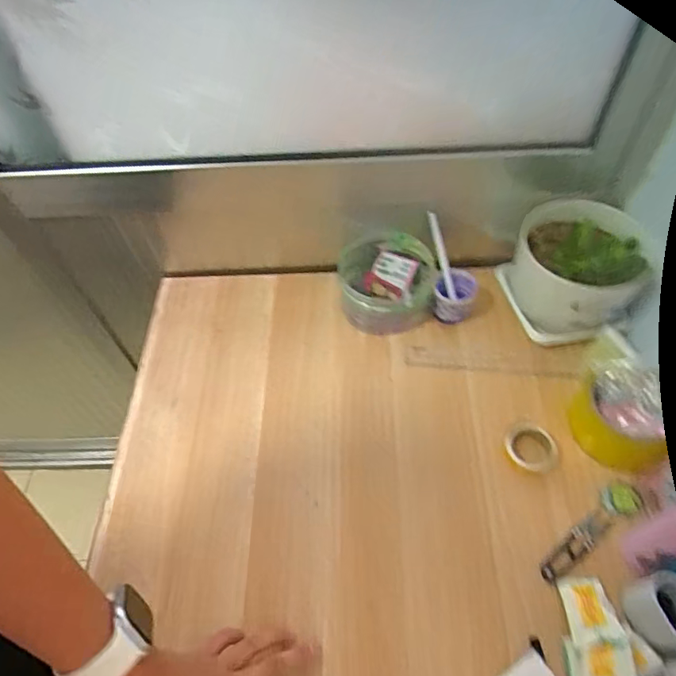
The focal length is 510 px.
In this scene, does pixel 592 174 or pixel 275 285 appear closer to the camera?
pixel 592 174

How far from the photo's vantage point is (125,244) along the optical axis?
66.1 cm

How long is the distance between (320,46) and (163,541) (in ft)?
1.69

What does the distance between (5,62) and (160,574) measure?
1.686 feet

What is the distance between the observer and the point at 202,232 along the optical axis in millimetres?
653

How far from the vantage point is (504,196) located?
0.62m

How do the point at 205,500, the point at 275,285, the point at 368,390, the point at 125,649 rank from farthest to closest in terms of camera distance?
the point at 275,285 → the point at 368,390 → the point at 205,500 → the point at 125,649

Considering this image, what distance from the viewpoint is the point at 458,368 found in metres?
0.61

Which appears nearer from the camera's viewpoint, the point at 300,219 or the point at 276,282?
the point at 300,219

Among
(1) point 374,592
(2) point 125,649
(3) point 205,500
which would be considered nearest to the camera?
(2) point 125,649

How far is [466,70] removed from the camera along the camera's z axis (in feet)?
1.72

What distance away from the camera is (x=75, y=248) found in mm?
656

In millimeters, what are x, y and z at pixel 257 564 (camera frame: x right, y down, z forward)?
(-79, 223, 496)

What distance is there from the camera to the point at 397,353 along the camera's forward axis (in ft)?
2.03

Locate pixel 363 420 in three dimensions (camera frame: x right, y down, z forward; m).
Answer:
(0.029, 0.093, 0.571)

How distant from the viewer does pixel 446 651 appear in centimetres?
44.4

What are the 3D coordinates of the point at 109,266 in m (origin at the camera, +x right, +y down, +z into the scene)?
(-0.309, -0.096, 0.683)

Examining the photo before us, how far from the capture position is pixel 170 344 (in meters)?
0.66

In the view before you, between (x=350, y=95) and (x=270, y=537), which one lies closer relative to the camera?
(x=270, y=537)

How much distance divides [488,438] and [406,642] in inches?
8.38

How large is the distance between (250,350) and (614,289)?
0.42 meters

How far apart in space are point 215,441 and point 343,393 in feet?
0.51

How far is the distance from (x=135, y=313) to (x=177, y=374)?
17.6 centimetres
